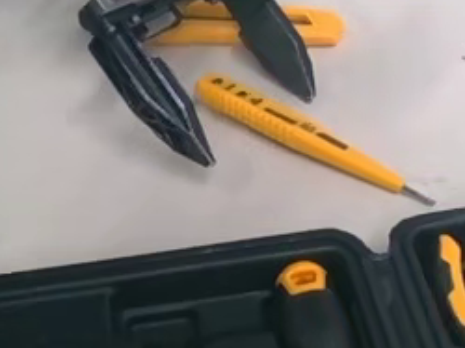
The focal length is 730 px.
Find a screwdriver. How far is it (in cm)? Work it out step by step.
Location: (220, 92)
Opposite edges: (198, 82), (433, 199)
Apparent size = √((433 − 198)² + (199 − 82)²) = 263 px
Real size ≈ 12.2 cm
Depth = focal length × real size / apparent size = 730 × 12.2 / 263 = 33.9 cm
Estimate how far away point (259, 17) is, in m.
0.362
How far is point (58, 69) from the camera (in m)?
0.383
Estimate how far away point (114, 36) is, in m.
0.326
